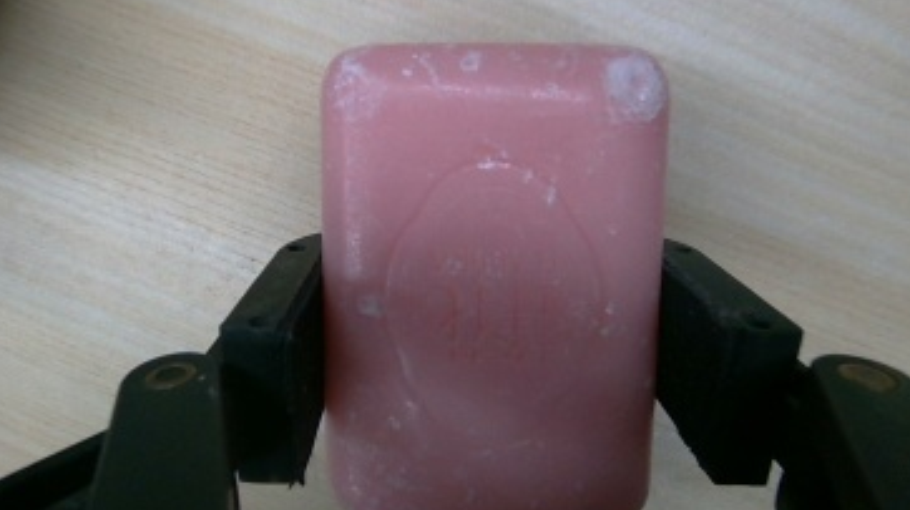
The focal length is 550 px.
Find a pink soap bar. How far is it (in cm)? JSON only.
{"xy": [493, 144], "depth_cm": 7.6}
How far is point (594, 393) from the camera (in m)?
0.08
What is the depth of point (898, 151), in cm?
11.2
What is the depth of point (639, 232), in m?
0.08
